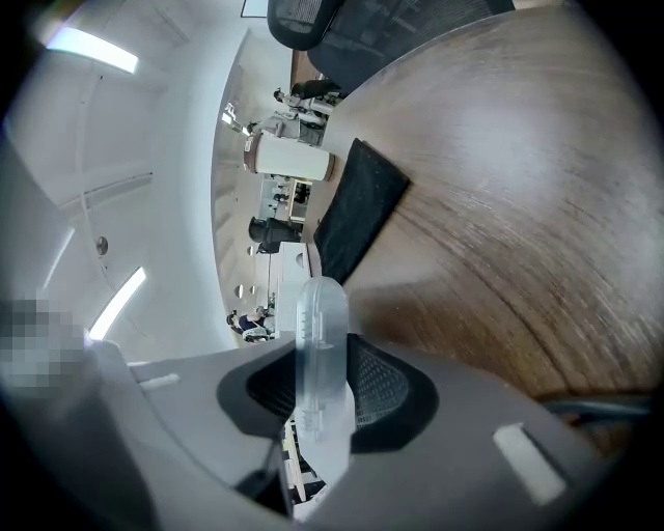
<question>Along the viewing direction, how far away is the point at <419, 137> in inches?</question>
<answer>Roughly 3.8 inches.</answer>
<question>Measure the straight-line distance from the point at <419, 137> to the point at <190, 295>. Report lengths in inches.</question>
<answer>Close to 181.2 inches.</answer>
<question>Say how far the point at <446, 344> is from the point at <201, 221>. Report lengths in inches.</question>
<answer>roughly 131.7 inches</answer>
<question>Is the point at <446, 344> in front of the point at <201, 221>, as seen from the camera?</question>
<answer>yes</answer>
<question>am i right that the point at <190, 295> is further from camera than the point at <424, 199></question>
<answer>yes</answer>
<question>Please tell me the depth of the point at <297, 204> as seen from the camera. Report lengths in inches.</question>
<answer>Maybe 148.3 inches.</answer>
